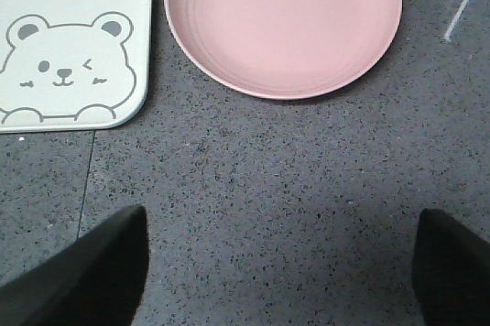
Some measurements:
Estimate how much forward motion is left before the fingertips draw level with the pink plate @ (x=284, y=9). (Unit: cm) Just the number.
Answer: 31.0
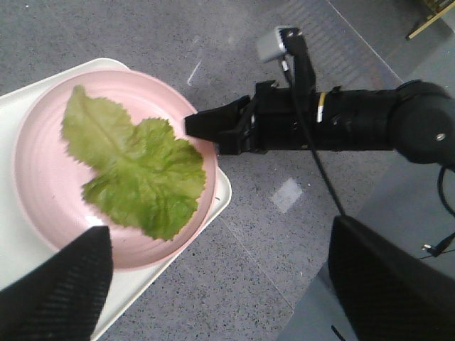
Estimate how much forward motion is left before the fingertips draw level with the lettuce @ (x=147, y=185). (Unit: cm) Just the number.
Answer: 23.0
